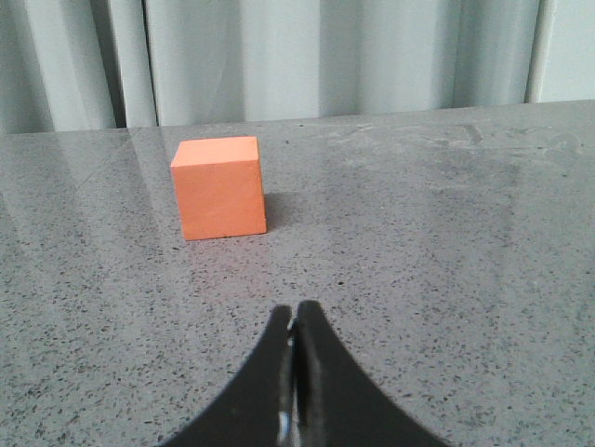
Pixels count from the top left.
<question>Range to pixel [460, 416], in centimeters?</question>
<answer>19.2</answer>
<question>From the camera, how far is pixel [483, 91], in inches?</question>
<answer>25.7</answer>
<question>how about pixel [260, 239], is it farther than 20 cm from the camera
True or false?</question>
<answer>True.</answer>
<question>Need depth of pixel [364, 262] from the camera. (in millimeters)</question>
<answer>301</answer>
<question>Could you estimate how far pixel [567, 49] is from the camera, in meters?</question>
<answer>0.613</answer>
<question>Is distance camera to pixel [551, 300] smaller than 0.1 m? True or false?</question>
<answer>False.</answer>
